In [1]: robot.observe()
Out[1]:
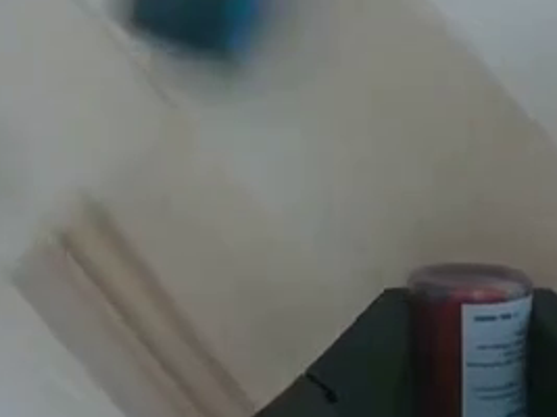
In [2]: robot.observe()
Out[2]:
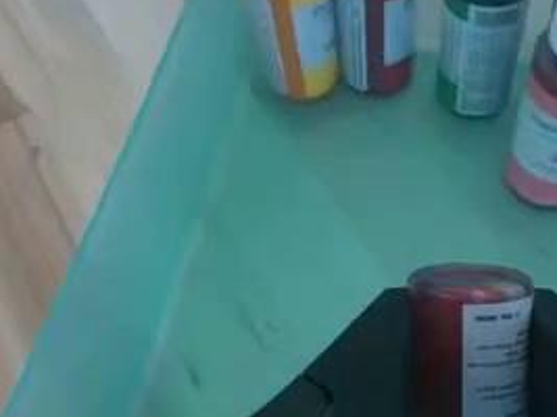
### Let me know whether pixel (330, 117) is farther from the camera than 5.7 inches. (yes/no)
yes

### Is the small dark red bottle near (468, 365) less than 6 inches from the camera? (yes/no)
yes

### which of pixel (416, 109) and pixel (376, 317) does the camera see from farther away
That's pixel (416, 109).

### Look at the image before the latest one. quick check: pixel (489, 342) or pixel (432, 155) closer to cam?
Pixel (489, 342) is nearer.

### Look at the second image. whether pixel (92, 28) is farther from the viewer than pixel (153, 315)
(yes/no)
yes

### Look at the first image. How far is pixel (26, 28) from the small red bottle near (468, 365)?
Approximately 3.8 inches.

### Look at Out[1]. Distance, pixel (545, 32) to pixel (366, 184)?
It comes to 1.5 inches.

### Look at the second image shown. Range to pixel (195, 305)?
I'd estimate 10.8 inches.

